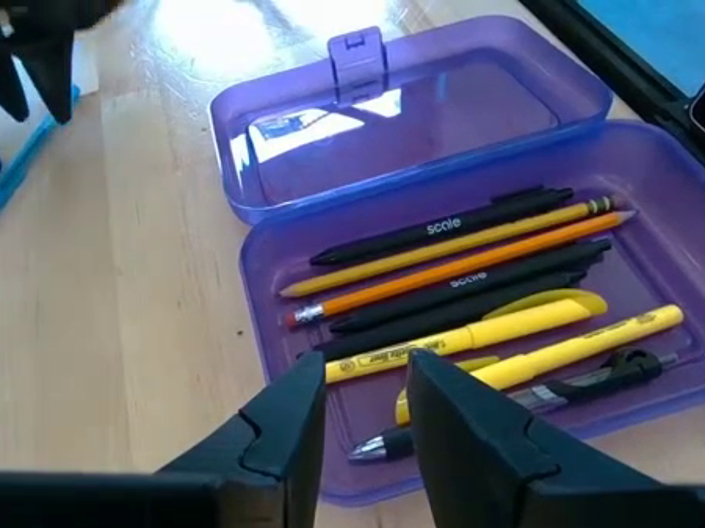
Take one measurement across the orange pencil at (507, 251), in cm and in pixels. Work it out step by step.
Actual span ≈ 19.4 cm
Endpoints: (285, 321), (635, 212)
Apparent span = sqrt((635 - 285)^2 + (321 - 212)^2) = 367 px
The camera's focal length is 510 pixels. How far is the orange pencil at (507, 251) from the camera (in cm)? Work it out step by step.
Depth = focal length * actual span / apparent span = 510 * 19.4 / 367 = 27.0 cm
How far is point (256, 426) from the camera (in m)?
0.071
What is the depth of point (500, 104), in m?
0.331
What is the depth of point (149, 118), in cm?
37.4
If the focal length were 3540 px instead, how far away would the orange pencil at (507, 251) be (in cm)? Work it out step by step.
Depth = focal length * actual span / apparent span = 3540 * 19.4 / 367 = 187.1 cm
